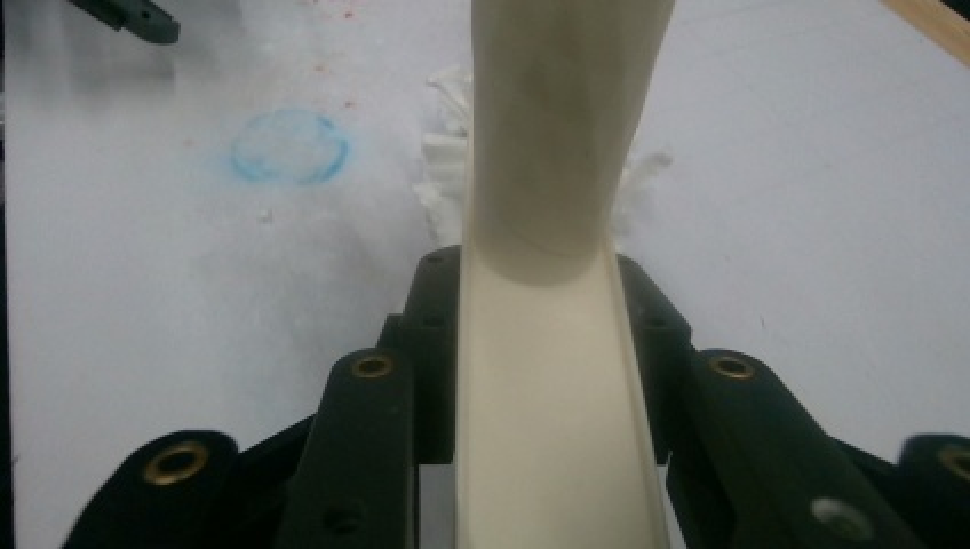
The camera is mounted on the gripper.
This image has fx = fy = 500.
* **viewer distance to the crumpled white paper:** 8 inches.
